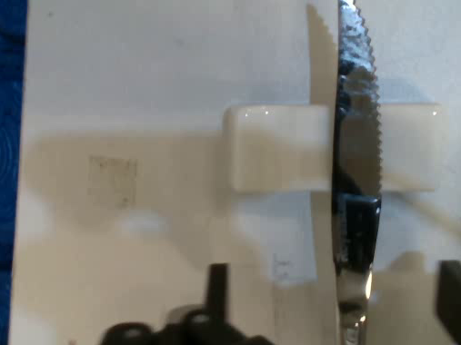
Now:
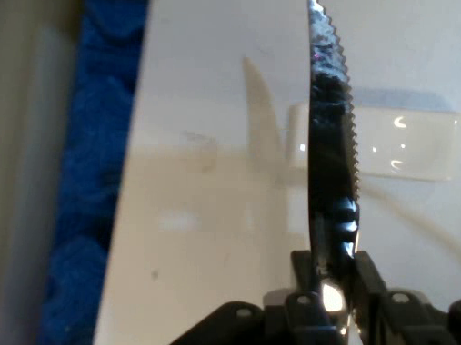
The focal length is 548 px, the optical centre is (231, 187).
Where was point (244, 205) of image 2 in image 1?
[179, 240]
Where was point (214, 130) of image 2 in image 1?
[131, 147]
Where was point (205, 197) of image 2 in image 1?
[129, 234]
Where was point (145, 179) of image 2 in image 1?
[47, 218]
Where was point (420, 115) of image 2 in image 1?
[391, 109]
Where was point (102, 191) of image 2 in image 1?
hidden
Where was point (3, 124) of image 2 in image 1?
out of view
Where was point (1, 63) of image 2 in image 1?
out of view
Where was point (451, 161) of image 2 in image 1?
[434, 164]
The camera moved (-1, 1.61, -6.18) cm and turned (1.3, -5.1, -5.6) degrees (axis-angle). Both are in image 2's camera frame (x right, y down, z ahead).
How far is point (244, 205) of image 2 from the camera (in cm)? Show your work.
Same point in image 1: (179, 240)
Lens distortion: small
With the camera's turn undone = (179, 240) rotated by (-1.3, 5.1, 5.6) degrees = (222, 249)
Shift in y = 249 − 205 = 44 px
Pixels from centre = 249 − 187 = 62 px
Depth = (focal length × move down − pixels from centre × move ahead) ÷ shift = (548 × 1.61 − 62 × (-6.18)) ÷ 44 = (882.28 − (-383.16)) ÷ 44 = 1265.44 ÷ 44 = 28.8 cm
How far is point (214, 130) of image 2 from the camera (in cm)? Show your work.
Same point in image 1: (131, 147)
Lens distortion: small
With the camera's turn undone = (131, 147) rotated by (-1.3, 5.1, 5.6) degrees = (184, 153)
Shift in x = 184 − 214 = -30 px
Pixels from centre = 184 − 231 = -47 px
Depth = (focal length × move right − pixels from centre × move ahead) ÷ shift = (548 × (-1) − (-47) × (-6.18)) ÷ (-30) = (-548 − 290.46) ÷ (-30) = -838.46 ÷ (-30) = 27.9 cm
